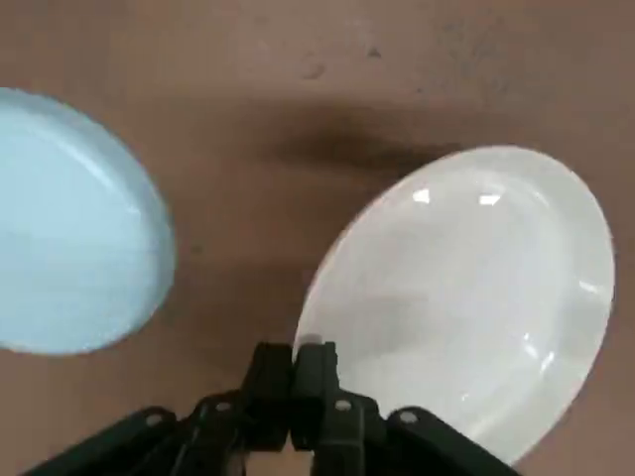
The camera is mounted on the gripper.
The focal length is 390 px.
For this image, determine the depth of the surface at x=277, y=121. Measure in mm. 221 millimetres
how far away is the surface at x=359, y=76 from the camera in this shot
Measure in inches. 8.3 inches
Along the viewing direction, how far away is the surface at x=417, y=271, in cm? 17.6 centimetres
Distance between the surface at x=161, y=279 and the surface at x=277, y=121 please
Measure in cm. 12.4 centimetres
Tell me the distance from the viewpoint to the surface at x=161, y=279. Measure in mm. 247 millimetres
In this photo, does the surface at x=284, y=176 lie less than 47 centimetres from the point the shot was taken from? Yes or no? Yes
